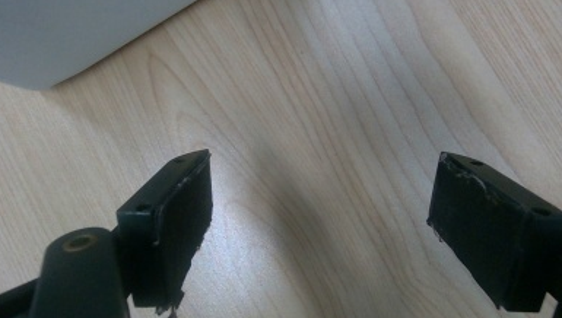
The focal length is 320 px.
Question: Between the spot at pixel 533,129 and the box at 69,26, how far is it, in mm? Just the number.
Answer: 191

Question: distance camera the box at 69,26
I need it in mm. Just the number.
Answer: 115

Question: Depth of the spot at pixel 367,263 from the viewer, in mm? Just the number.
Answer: 137

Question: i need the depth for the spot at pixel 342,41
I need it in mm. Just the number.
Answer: 142

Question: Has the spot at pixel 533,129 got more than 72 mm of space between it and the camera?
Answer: Yes

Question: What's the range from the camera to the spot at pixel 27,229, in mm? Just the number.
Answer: 145

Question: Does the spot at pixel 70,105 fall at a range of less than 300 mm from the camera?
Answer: Yes

